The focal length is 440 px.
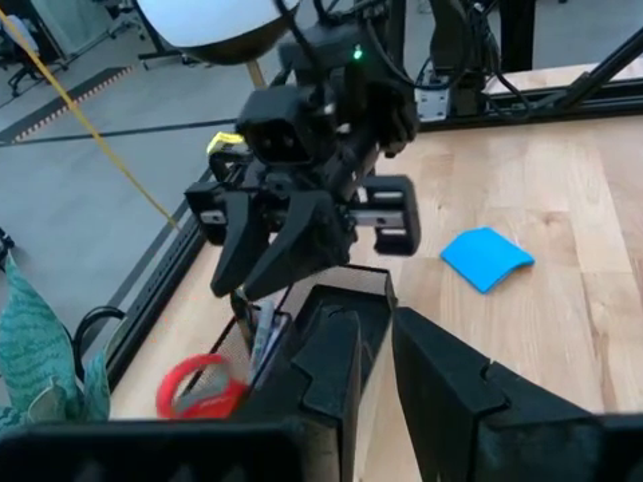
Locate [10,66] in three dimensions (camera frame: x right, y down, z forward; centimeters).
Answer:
(-389.4, -218.6, 548.2)

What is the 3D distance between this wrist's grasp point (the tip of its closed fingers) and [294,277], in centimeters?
17.7

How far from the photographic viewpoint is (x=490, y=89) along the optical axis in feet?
2.44

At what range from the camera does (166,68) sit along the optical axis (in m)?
4.47

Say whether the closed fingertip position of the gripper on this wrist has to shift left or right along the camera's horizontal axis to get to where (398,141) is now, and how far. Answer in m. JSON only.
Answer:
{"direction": "right", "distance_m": 0.060}

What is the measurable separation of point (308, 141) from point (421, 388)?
0.778 feet

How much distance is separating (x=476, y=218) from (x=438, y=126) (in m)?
0.23

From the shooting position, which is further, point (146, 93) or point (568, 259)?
point (146, 93)

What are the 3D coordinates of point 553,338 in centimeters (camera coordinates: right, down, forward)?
(22.0, 9.2, 40.1)

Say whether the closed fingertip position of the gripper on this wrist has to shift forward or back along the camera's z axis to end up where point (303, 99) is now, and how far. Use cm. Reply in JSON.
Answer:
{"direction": "forward", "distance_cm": 17.8}

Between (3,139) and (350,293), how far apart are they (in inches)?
189.62

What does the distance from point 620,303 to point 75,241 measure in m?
2.65

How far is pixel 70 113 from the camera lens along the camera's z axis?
164.94 inches

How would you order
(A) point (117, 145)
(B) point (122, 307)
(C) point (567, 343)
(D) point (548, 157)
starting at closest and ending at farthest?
(C) point (567, 343) < (D) point (548, 157) < (B) point (122, 307) < (A) point (117, 145)

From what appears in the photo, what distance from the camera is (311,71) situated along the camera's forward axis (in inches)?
12.78

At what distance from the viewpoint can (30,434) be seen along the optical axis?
1.37 inches

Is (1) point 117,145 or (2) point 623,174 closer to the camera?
(2) point 623,174

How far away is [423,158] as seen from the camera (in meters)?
0.67

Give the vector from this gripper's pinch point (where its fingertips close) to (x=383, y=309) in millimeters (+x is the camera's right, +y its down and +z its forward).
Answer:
(56, 55, 364)

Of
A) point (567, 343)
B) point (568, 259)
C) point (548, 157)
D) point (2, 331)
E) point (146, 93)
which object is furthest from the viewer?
point (146, 93)

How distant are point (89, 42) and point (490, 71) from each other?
6447 mm

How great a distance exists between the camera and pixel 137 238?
232.8 cm

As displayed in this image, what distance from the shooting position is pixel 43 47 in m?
5.40

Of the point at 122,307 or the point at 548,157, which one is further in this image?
the point at 122,307

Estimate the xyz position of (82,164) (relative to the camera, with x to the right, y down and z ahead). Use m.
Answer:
(-1.769, -0.570, 3.238)

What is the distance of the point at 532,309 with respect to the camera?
0.43 metres

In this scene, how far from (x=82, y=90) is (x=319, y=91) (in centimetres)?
528.5
